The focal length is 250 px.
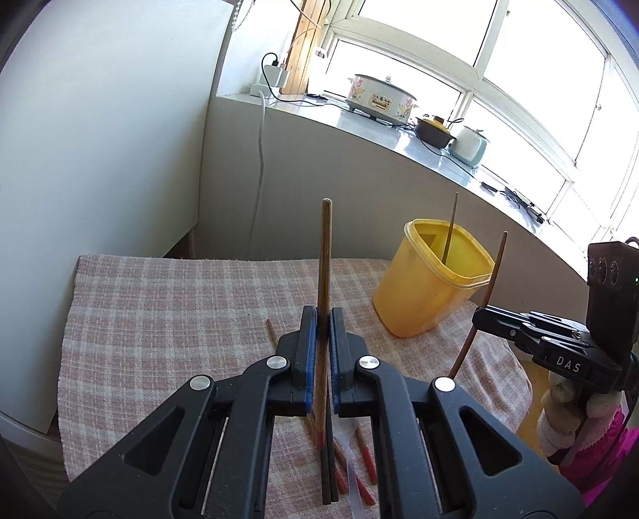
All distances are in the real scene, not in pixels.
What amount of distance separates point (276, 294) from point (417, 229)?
215 millimetres

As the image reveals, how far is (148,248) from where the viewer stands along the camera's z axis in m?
0.395

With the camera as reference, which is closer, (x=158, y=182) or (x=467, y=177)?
(x=158, y=182)

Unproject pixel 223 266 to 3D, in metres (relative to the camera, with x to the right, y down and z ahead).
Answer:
(-0.135, 0.018, 0.328)

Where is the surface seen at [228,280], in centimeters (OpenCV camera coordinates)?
(-12.3, 3.6, 31.4)

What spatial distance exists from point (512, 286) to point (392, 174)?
0.444 meters

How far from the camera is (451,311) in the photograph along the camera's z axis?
31.6cm

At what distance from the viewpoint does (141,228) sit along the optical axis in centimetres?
35.5

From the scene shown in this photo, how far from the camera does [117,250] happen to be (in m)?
0.301

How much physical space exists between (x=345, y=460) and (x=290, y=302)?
0.694 feet

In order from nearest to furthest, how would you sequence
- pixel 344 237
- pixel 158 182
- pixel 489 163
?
pixel 158 182, pixel 344 237, pixel 489 163

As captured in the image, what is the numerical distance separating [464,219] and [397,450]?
49.6cm

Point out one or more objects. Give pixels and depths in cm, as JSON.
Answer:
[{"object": "cloth", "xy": [160, 304], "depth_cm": 25.0}]

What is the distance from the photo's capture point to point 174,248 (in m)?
0.563

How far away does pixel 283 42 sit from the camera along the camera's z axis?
19.10 inches

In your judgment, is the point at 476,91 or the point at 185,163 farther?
the point at 476,91

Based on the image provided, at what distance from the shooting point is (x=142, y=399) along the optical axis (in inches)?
6.42

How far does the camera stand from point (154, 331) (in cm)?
22.2
